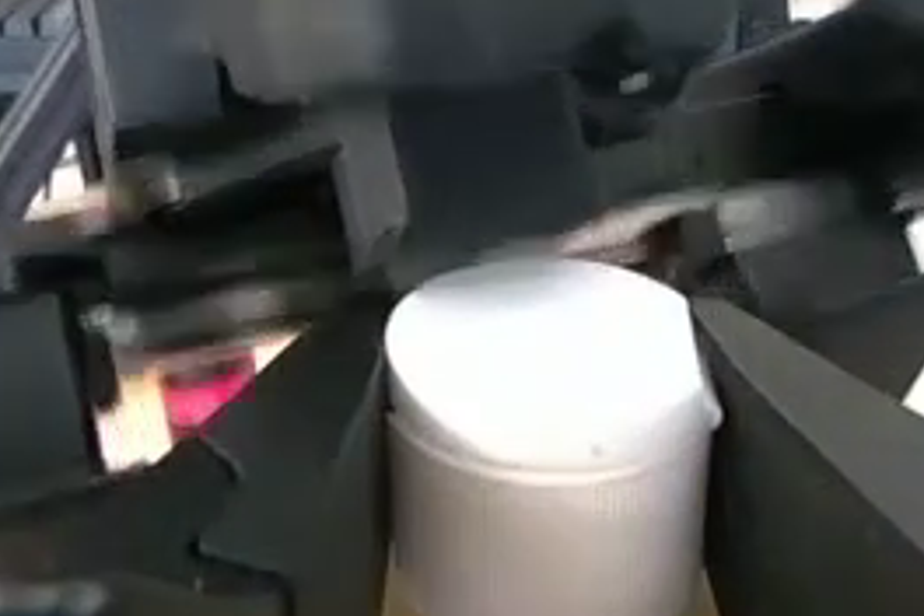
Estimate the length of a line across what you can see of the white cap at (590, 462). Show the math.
True size: about 2.4 cm
Opposite edges: (393, 462), (705, 462)
Size in pixels = 705 - 393 = 312 px
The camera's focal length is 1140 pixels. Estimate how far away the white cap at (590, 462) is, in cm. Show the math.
Distance = focal length * true size / size in pixels = 1140 * 2.4 / 312 = 8.8 cm
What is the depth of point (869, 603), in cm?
6.8
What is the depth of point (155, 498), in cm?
6.7
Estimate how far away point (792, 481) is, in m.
0.078
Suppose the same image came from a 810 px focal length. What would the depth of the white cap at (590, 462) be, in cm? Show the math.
Distance = focal length * true size / size in pixels = 810 * 2.4 / 312 = 6.2 cm
